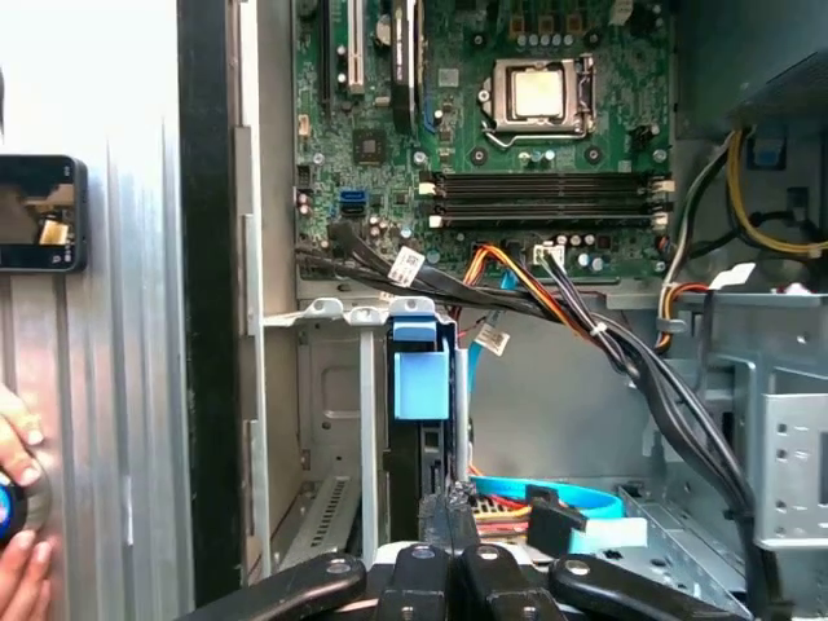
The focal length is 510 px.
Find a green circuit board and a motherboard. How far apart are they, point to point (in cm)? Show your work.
Green circuit board: at (467, 35), depth ~ 33.0 cm
Motherboard: at (463, 123), depth ~ 33.2 cm
Offset in the image plane ~ 5.7 cm
Depth offset = 33.2 - 33.0 = 0.2 cm
Straight-line distance = sqrt(offset in the image plane**2 + depth offset**2) = sqrt(5.7**2 + 0.2**2) = 5.7 cm
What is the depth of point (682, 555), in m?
0.26
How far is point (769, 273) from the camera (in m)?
0.34
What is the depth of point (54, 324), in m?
0.36
